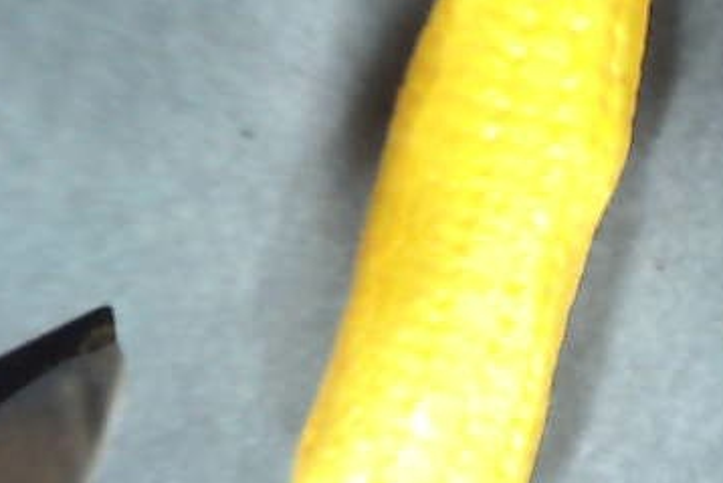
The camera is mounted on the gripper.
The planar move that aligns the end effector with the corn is 0.6 centimeters to the right and 0.7 centimeters up.
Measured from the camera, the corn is 13.9 centimeters away.
